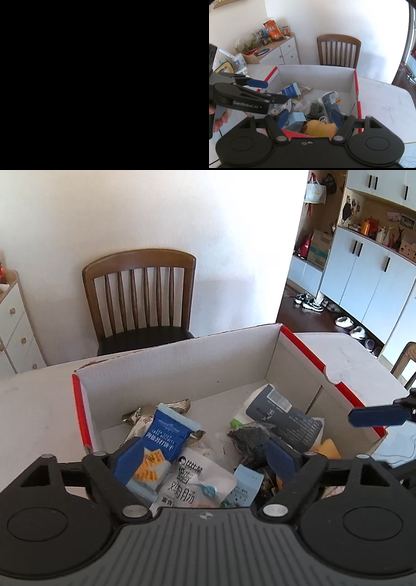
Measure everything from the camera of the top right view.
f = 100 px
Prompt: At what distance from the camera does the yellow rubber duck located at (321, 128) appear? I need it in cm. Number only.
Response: 19.2

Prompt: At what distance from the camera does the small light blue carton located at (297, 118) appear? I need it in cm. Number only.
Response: 23.6

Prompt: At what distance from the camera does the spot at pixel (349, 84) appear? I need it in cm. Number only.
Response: 31.2

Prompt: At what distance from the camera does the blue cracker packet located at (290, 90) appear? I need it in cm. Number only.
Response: 29.9

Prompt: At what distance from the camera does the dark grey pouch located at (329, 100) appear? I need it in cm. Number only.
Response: 25.6

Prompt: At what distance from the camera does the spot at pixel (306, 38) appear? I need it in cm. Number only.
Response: 100.2

